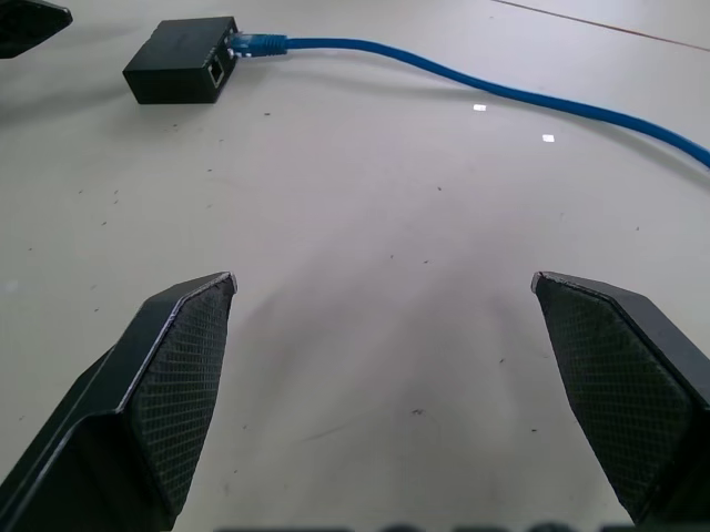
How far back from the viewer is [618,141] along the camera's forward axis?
16.9cm

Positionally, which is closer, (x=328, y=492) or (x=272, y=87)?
(x=328, y=492)

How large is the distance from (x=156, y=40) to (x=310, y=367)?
0.203 meters

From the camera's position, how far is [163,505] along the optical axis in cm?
6.6

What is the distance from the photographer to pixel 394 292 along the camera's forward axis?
0.139 metres

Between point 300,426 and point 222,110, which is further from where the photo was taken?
point 222,110

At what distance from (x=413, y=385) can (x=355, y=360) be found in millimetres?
18

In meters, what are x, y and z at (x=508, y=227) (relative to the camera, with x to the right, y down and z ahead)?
(0.055, -0.013, 0.149)

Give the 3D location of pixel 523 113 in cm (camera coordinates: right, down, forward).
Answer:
(7.5, -6.5, 18.6)

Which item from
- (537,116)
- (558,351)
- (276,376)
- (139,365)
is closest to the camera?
(139,365)

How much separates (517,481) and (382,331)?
0.171 ft

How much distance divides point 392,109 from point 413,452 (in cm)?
14.9

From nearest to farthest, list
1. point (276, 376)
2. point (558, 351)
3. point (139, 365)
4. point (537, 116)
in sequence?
point (139, 365), point (558, 351), point (276, 376), point (537, 116)

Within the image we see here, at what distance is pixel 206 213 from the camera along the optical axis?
0.171 meters

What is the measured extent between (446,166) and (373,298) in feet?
0.224

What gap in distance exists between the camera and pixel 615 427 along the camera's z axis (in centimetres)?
7.2

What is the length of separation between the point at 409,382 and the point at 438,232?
56 mm

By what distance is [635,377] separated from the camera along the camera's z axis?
2.63 inches

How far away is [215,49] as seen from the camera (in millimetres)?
217

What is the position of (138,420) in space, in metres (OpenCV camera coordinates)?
(-0.028, 0.021, 0.058)

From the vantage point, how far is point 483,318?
0.127 m

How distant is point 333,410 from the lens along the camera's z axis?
0.117 meters

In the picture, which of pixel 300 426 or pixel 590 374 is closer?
pixel 590 374
